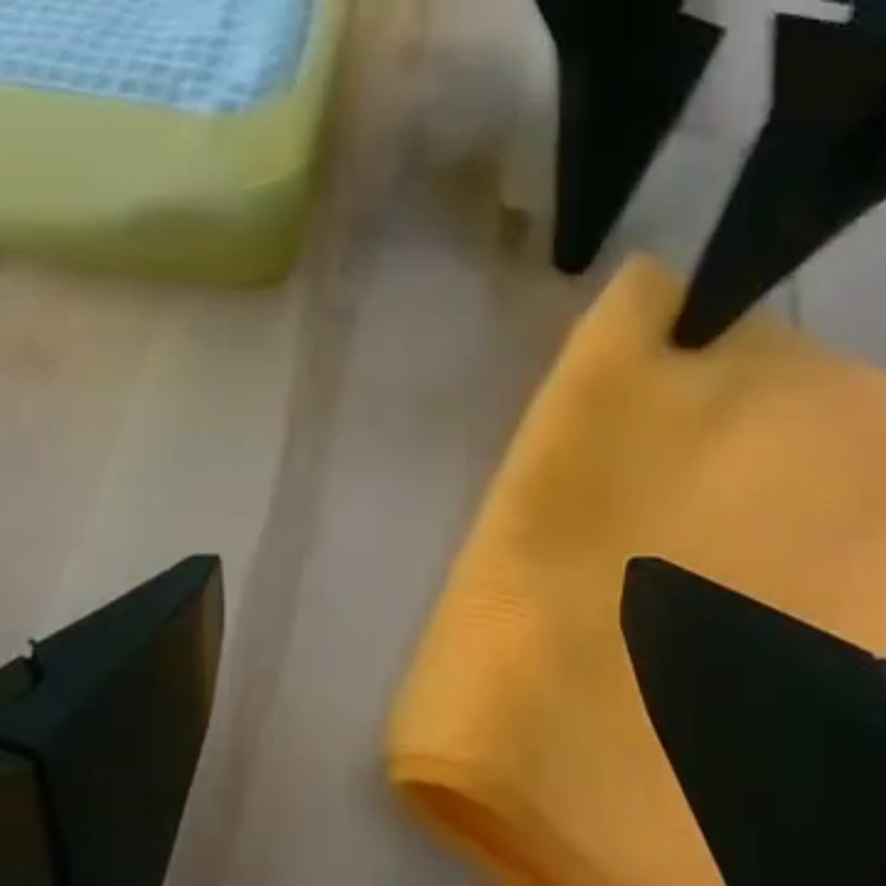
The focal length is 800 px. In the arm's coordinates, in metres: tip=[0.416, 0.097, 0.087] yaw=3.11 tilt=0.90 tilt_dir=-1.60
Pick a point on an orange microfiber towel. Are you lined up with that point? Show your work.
Orange microfiber towel: at (749, 458)
Spot straight below the gripper: (410, 684)
Gap right in the image ≈ 0.082 m
Gap up in the image ≈ 0.055 m
Image right, in the arm's axes = (cos(yaw), sin(yaw)) = (cos(3.11), sin(3.11)) = (-1.000, 0.032)
Image up, in the arm's axes = (-sin(yaw), cos(yaw)) = (-0.032, -1.000)
Move = gap right × image right + gap up × image up = 0.082 × (-1.000, 0.032) + 0.055 × (-0.032, -1.000) = (-0.084, -0.052) m
Goal = tip + move = (0.416, 0.097) + (-0.084, -0.052) = (0.332, 0.045) m
Length of the move = √((-0.084)² + (-0.052)²) = 0.099 m
Lined up (within 0.02 m)? 0.099 ≥ 0.02, so no
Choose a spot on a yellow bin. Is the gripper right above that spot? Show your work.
Yellow bin: at (109, 183)
Spot straight below the gripper: (410, 684)
Gap right in the image ≈ -0.069 m
Gap up in the image ≈ 0.115 m
Image right, in the arm's axes = (cos(yaw), sin(yaw)) = (cos(3.11), sin(3.11)) = (-1.000, 0.032)
Image up, in the arm's axes = (-sin(yaw), cos(yaw)) = (-0.032, -1.000)
Move = gap right × image right + gap up × image up = -0.069 × (-1.000, 0.032) + 0.115 × (-0.032, -1.000) = (0.065, -0.117) m
Goal = tip + move = (0.416, 0.097) + (0.065, -0.117) = (0.481, -0.020) m
Length of the move = √(0.065² + (-0.117)²) = 0.134 m
Lined up (within 0.02 m)? 0.134 ≥ 0.02, so no
